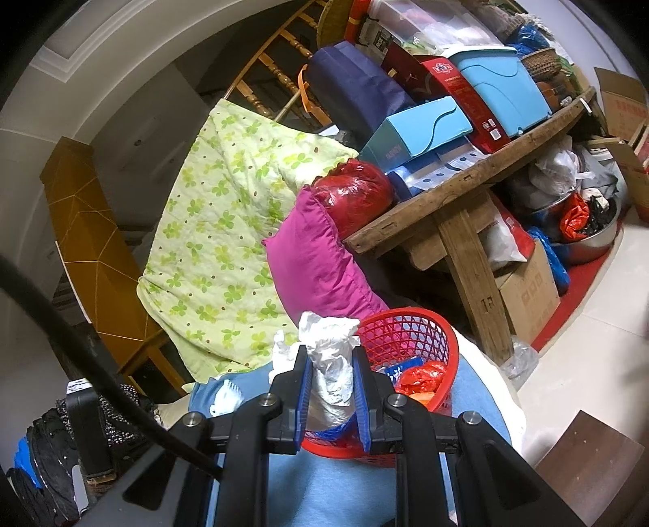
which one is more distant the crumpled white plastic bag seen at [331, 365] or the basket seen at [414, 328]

basket

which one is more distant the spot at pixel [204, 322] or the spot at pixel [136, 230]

spot at pixel [136, 230]

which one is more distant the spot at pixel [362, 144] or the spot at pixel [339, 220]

spot at pixel [362, 144]

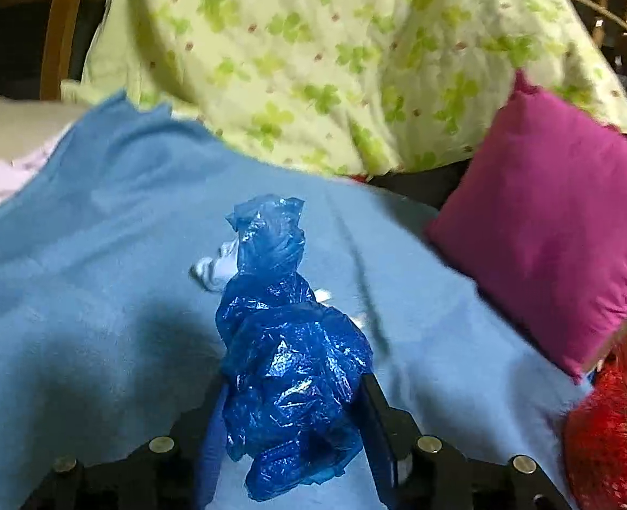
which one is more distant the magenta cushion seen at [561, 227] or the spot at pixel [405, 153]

spot at pixel [405, 153]

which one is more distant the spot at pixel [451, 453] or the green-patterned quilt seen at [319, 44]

green-patterned quilt seen at [319, 44]

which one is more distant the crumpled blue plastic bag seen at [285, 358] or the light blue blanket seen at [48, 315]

light blue blanket

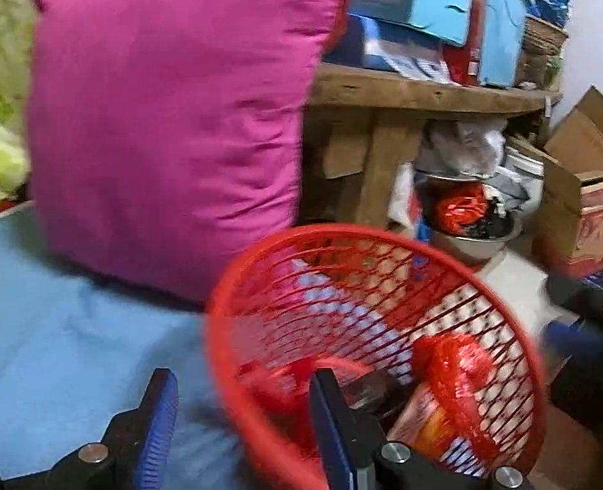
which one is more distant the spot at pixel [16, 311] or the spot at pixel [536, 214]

spot at pixel [536, 214]

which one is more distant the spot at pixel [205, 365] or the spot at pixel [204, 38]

spot at pixel [205, 365]

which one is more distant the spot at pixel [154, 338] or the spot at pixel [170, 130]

spot at pixel [154, 338]

